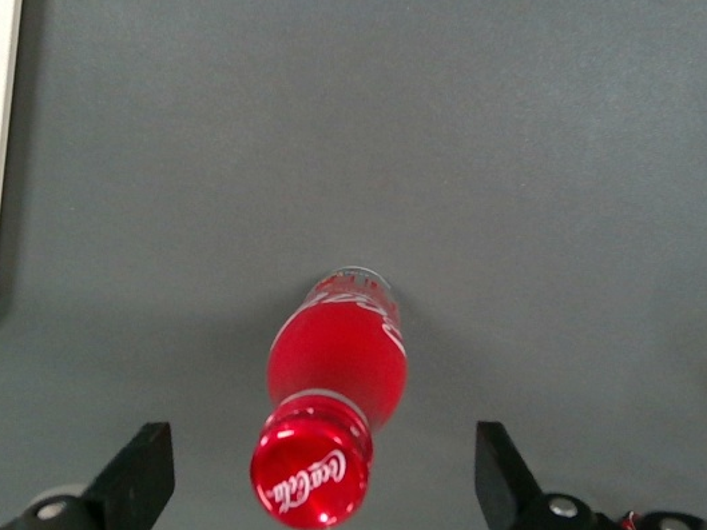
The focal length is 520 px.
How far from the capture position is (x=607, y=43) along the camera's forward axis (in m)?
0.280

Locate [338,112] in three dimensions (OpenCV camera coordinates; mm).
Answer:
(-8, -86, 287)

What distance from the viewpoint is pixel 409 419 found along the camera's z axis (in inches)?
12.08

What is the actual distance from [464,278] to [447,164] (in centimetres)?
6.5

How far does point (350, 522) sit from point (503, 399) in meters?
0.119

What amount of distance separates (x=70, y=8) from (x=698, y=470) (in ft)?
1.486

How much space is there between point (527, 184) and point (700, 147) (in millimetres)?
99

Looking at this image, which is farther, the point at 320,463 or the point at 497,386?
the point at 497,386

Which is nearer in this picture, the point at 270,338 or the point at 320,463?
the point at 320,463

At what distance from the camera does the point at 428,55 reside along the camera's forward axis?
0.927 ft

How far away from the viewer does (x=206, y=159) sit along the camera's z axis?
11.50 inches

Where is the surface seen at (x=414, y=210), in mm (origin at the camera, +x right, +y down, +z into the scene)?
(35, -31, 293)

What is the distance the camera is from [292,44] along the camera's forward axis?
28.4 cm

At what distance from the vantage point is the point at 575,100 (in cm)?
28.4

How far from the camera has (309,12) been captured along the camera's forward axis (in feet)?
0.924

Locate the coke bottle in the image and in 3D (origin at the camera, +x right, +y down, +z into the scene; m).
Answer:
[322, 434], at (-0.007, 0.038, 0.115)

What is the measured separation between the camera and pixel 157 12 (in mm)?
283
